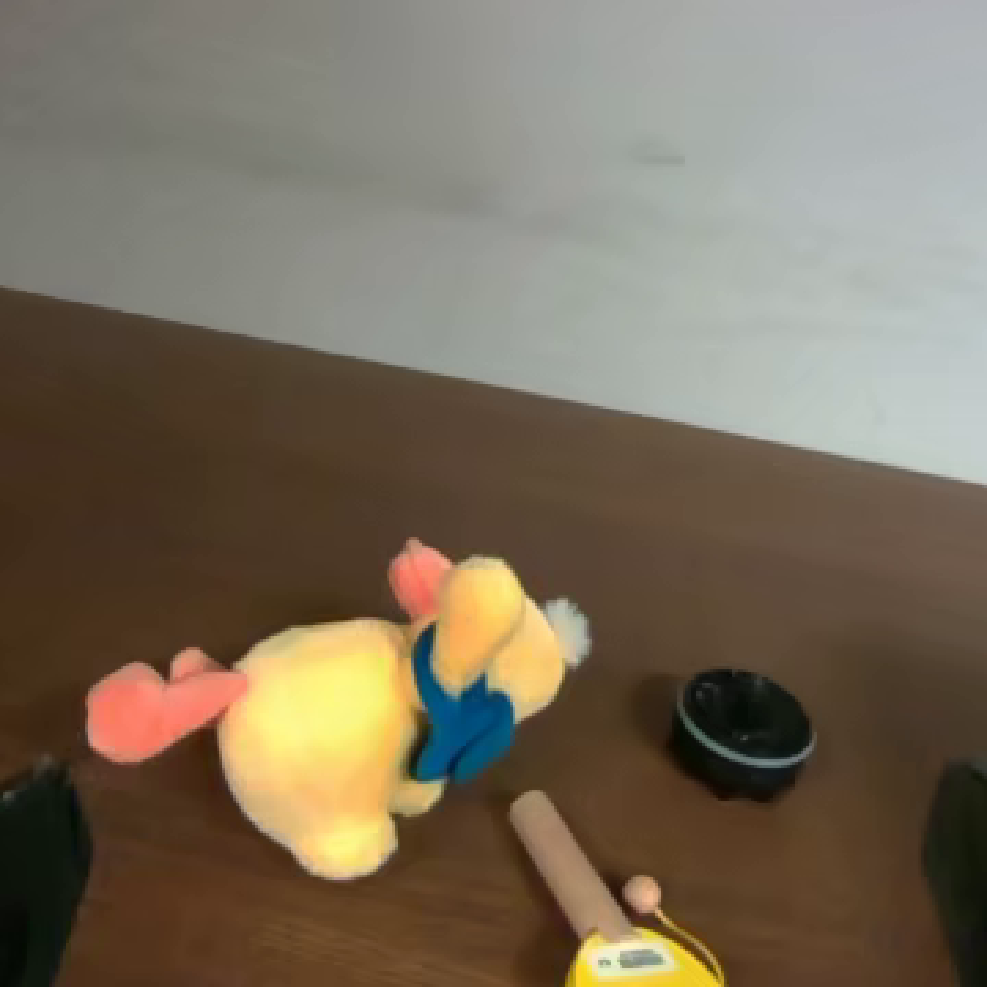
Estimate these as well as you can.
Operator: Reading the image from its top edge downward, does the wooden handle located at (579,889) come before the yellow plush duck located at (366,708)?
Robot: no
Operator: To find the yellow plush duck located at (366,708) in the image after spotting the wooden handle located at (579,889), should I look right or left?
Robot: left
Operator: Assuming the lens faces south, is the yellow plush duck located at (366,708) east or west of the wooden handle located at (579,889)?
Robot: east
